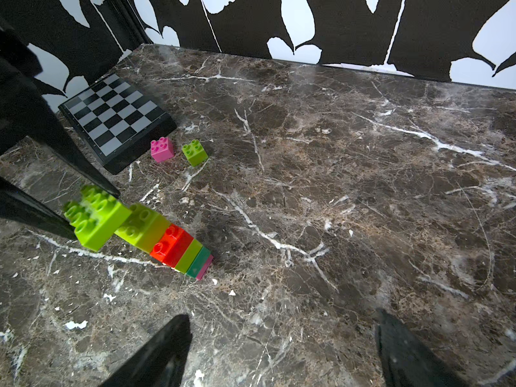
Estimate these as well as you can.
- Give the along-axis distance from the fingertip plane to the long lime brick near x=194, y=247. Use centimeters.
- Approximately 12.0 cm.
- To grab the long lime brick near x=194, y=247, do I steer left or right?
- That's left.
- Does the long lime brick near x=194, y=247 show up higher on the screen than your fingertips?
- Yes.
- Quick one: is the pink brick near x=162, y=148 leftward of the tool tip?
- yes
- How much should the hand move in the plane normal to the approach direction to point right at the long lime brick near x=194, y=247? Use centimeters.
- It's 9.3 cm to the left and 5.7 cm down.
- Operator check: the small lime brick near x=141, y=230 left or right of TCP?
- I'd say left.
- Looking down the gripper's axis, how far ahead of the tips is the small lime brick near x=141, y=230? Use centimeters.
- Estimated 8.6 cm.
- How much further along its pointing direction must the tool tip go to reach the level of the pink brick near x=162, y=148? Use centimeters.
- 31.4 cm more.
